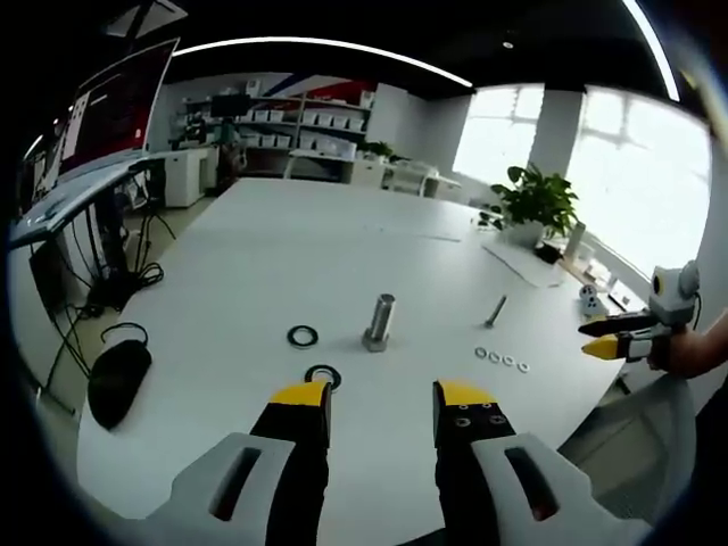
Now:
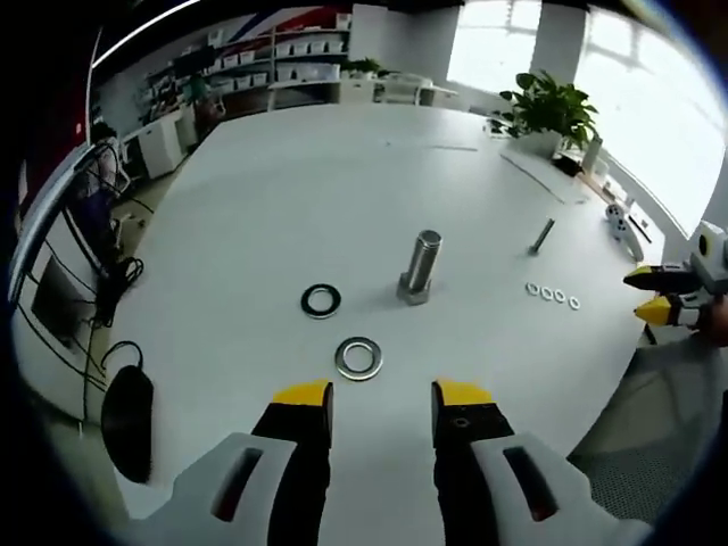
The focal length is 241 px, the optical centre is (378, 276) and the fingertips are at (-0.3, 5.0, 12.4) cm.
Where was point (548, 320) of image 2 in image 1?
[495, 378]
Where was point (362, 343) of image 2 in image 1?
[327, 370]
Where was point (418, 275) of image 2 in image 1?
[378, 328]
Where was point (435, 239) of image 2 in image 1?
[390, 300]
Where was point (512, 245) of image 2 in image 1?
[470, 318]
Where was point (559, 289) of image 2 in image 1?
[509, 355]
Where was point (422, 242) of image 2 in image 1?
[381, 302]
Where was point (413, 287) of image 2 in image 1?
[374, 337]
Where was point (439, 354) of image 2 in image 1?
[394, 391]
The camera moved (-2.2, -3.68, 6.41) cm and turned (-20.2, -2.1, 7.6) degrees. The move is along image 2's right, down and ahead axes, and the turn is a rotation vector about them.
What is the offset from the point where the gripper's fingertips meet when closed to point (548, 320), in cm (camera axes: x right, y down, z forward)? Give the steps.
Match in image 1: (495, 378)
Lens distortion: too large to triangulate
Depth ≈ 21.6 cm
Right of the camera ≈ 19.0 cm
Down from the camera ≈ 4.9 cm
Offset = (right, down, depth) - fingertips = (19.0, 4.9, 21.6) - (-0.3, 5.0, 12.4) = (19.3, -0.1, 9.2) cm
Between the fingers? no
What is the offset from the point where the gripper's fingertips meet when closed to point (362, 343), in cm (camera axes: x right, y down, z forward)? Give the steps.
Match in image 1: (327, 370)
Lens distortion: too large to triangulate
Depth ≈ 18.7 cm
Right of the camera ≈ -1.2 cm
Down from the camera ≈ 5.4 cm
Offset = (right, down, depth) - fingertips = (-1.2, 5.4, 18.7) - (-0.3, 5.0, 12.4) = (-0.9, 0.4, 6.3) cm
Between the fingers? no
